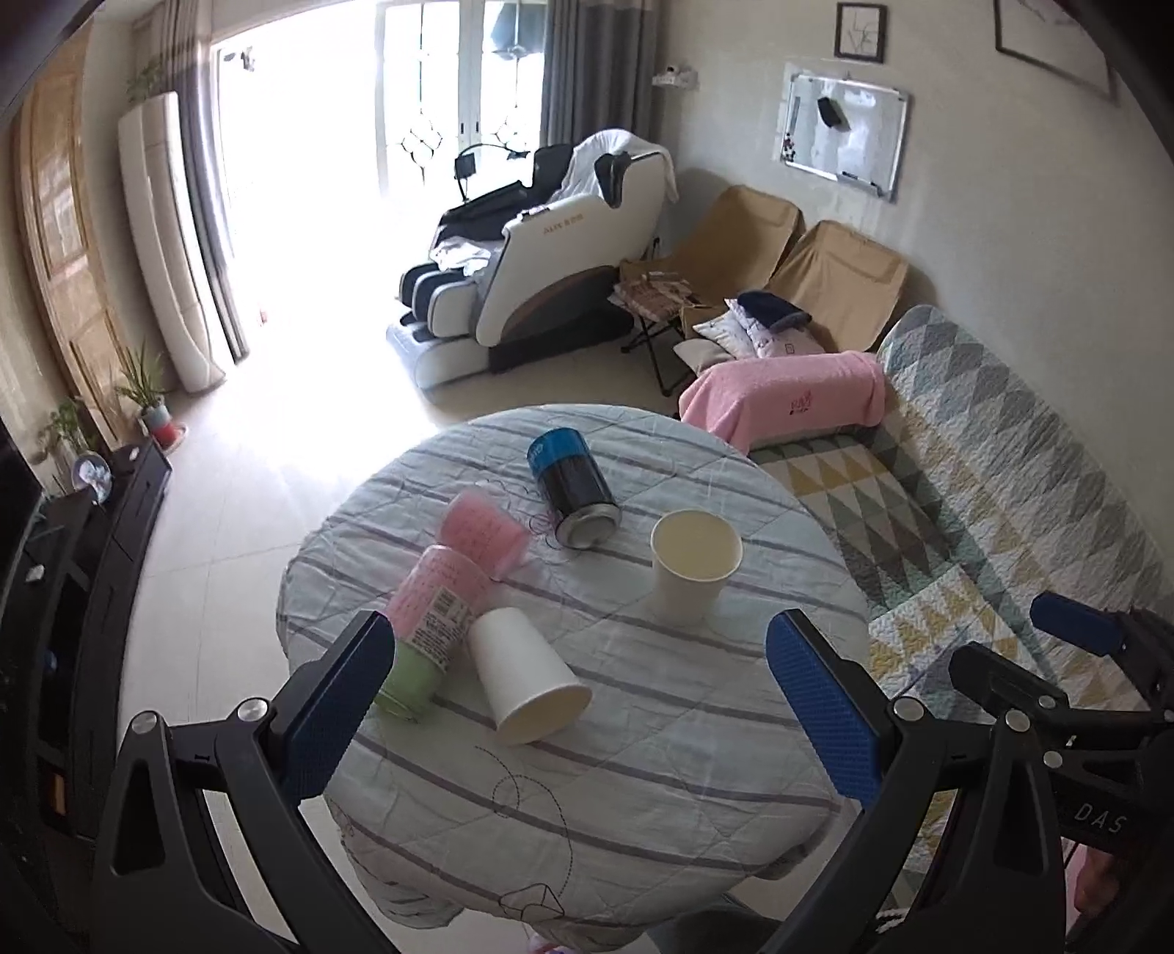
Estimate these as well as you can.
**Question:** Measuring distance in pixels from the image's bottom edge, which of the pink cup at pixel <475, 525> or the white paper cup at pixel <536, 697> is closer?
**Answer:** the white paper cup

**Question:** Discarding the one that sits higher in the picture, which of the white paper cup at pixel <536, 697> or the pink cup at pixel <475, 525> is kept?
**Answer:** the white paper cup

